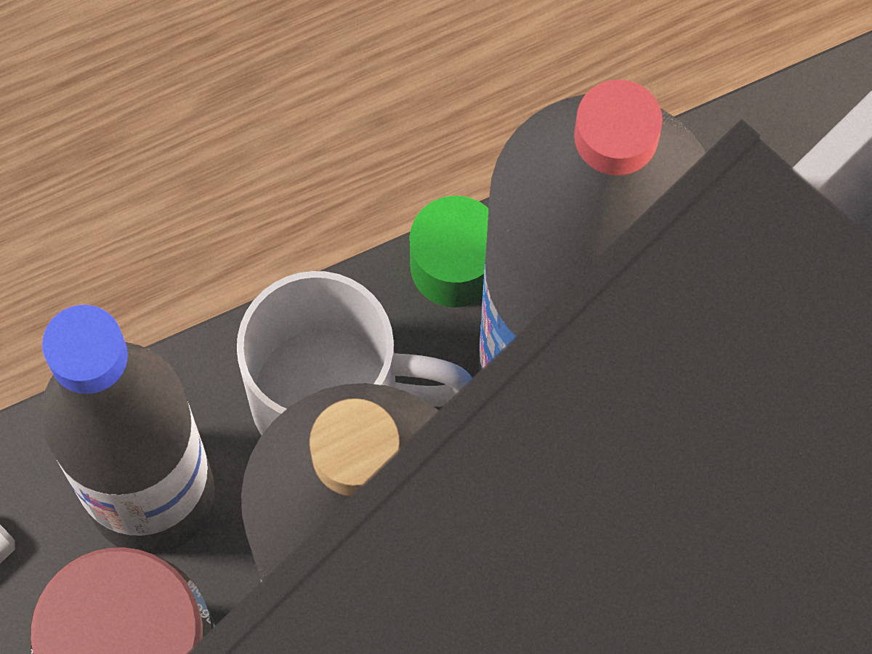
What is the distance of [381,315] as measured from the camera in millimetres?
1066

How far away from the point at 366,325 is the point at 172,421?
6.09 inches

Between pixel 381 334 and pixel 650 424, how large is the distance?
0.570 m

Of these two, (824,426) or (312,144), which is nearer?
(824,426)

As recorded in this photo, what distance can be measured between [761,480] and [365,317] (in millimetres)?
588

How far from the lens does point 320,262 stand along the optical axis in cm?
214.9

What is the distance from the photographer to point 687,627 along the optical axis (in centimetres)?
51.1

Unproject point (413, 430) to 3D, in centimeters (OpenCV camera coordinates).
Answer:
(-0.8, 3.7, 85.5)

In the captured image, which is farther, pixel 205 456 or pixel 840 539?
pixel 205 456

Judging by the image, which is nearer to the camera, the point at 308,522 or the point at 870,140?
the point at 870,140

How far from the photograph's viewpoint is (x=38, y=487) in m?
1.123

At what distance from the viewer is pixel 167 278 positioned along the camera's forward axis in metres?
2.145

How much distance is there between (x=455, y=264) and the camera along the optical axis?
111.9cm

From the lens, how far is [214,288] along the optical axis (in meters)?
2.142

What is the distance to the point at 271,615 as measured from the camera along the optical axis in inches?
20.12

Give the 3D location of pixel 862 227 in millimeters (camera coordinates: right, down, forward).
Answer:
(121, -28, 683)

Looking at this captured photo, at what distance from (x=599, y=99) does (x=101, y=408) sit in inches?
9.27
